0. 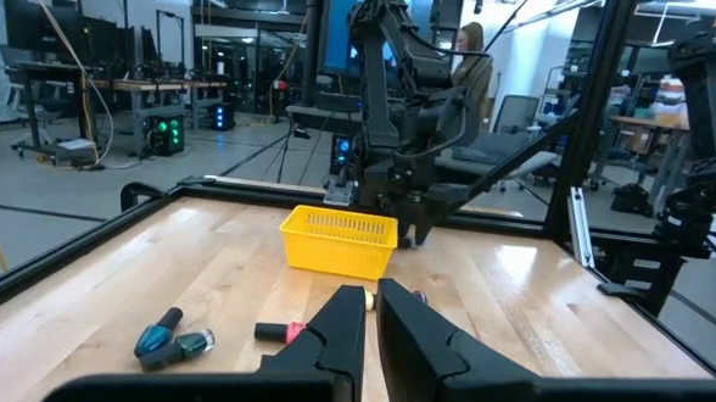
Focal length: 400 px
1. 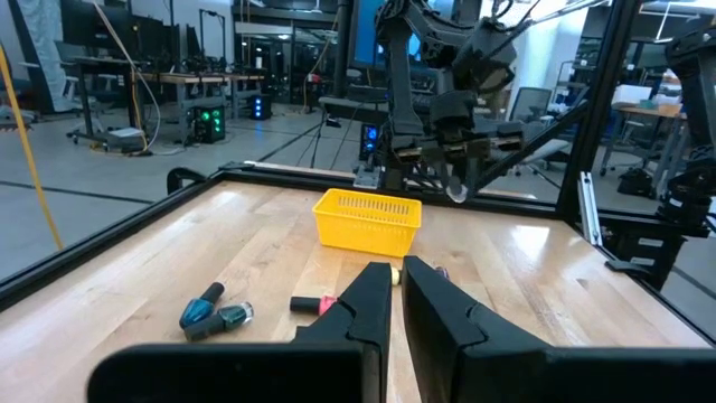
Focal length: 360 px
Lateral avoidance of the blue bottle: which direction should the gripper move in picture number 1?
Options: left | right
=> right
